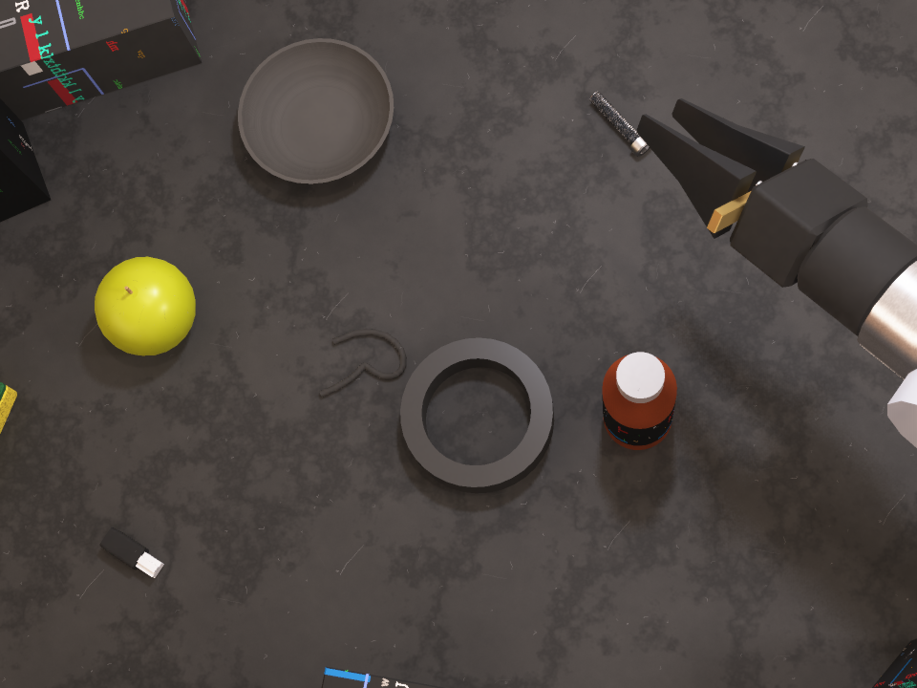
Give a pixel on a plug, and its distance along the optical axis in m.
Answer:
[130, 552], 1.010 m

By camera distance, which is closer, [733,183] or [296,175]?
[733,183]

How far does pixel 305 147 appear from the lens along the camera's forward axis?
42.91 inches

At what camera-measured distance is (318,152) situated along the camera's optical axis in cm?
108.8

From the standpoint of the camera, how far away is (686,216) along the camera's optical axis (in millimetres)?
1048

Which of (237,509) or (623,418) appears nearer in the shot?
(623,418)

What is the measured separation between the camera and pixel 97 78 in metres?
1.101

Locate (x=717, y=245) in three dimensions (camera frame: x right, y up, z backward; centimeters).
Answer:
(18.7, 7.1, -104.0)

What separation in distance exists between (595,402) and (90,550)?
373 millimetres

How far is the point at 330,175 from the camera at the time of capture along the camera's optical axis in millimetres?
1068

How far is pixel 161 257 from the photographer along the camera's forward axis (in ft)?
3.550

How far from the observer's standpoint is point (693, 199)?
824 mm

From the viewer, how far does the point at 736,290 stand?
3.377 ft

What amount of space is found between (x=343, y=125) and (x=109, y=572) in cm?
37.0

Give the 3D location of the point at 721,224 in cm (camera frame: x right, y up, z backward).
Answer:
(14.4, 6.6, -79.3)

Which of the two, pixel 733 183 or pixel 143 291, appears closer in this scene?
pixel 733 183

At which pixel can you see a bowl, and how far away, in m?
[315,111], 1.097 m

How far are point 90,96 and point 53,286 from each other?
0.506ft

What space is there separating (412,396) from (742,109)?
32.5 cm
